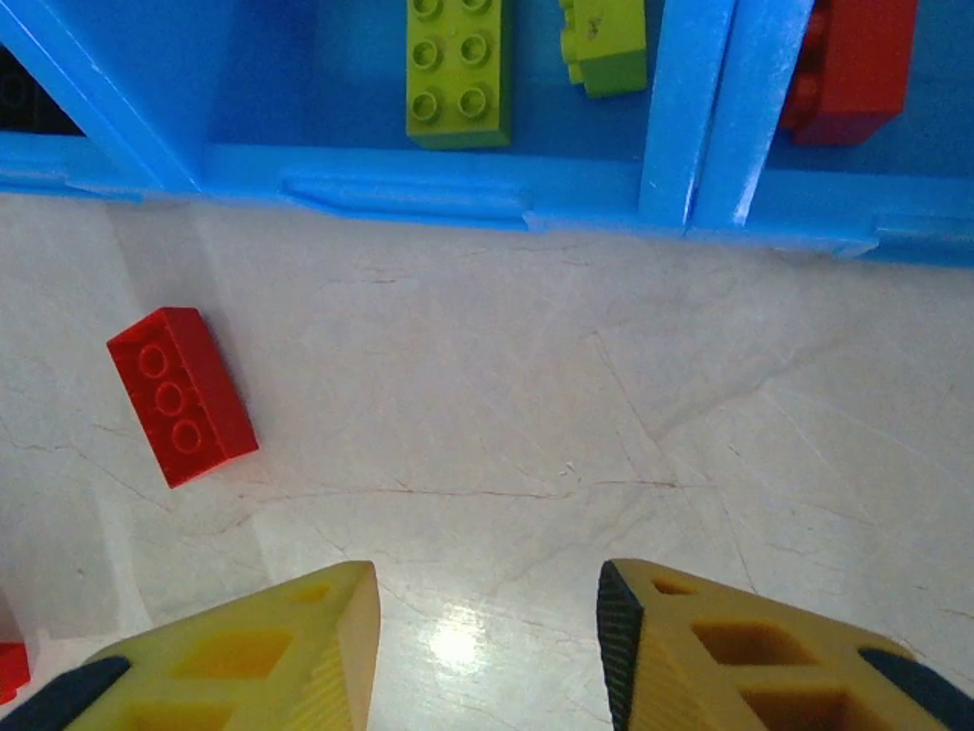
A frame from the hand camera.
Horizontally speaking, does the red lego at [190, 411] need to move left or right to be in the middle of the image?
right
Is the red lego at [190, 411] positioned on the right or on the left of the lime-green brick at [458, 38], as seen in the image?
left
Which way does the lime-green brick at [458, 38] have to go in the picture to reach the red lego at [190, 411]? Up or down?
down
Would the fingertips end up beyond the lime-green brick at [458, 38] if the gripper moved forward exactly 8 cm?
Nope.
